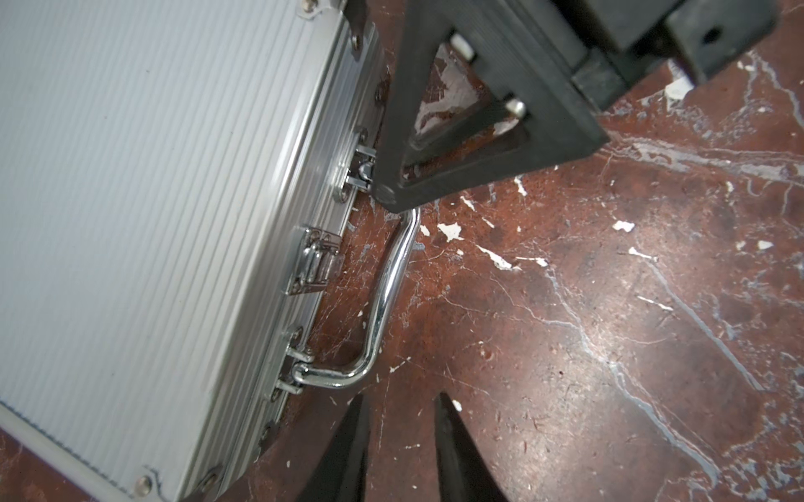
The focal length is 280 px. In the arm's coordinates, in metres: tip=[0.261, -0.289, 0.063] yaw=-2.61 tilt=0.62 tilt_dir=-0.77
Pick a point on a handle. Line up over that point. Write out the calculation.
Handle: at (387, 295)
Going straight down, the gripper lands at: (420, 365)
Offset right in the image: about -0.016 m
Offset up in the image: about 0.035 m
Image right, in the arm's axes = (cos(yaw), sin(yaw)) = (cos(-2.61), sin(-2.61)) = (-0.862, -0.507)
Image up, in the arm's axes = (-sin(yaw), cos(yaw)) = (0.507, -0.862)
Move = offset right * image right + offset up * image up = -0.016 * (-0.862, -0.507) + 0.035 * (0.507, -0.862) = (0.032, -0.022) m
New position = tip + move = (0.261, -0.289) + (0.032, -0.022) = (0.293, -0.311) m
Length of the move = sqrt(0.032^2 + (-0.022)^2) = 0.039 m
Lined up before moving (within 0.02 m)? 0.039 >= 0.02, so no
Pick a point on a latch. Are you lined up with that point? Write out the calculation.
Latch: at (319, 260)
Going straight down, the gripper lands at: (420, 365)
Offset right in the image: about -0.043 m
Offset up in the image: about 0.050 m
Image right, in the arm's axes = (cos(yaw), sin(yaw)) = (cos(-2.61), sin(-2.61)) = (-0.862, -0.507)
Image up, in the arm's axes = (-sin(yaw), cos(yaw)) = (0.507, -0.862)
Move = offset right * image right + offset up * image up = -0.043 * (-0.862, -0.507) + 0.050 * (0.507, -0.862) = (0.062, -0.021) m
New position = tip + move = (0.261, -0.289) + (0.062, -0.021) = (0.323, -0.310) m
Length of the move = sqrt(0.062^2 + (-0.021)^2) = 0.065 m
Lined up (within 0.02 m)? 0.065 >= 0.02, so no
